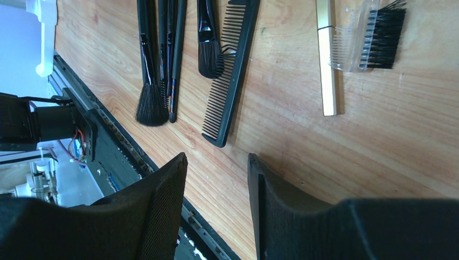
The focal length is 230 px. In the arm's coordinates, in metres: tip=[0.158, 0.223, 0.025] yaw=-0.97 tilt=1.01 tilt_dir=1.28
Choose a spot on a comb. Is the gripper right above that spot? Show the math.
Comb: pixel (240, 21)
Where the gripper would land: (235, 154)
Gap right in the picture ≈ 0.006 m
Gap up in the picture ≈ 0.085 m
Picture right, in the arm's axes = (cos(yaw), sin(yaw)) = (cos(-0.97), sin(-0.97)) = (0.565, -0.825)
Picture up, in the arm's axes = (-sin(yaw), cos(yaw)) = (0.825, 0.565)
Move = gap right × picture right + gap up × picture up = 0.006 × (0.565, -0.825) + 0.085 × (0.825, 0.565) = (0.074, 0.043) m
New position = tip + move = (0.158, 0.223) + (0.074, 0.043) = (0.232, 0.266) m
Distance to move = √(0.074² + 0.043²) = 0.086 m
Lined up (within 0.02 m)? 0.086 ≥ 0.02, so no
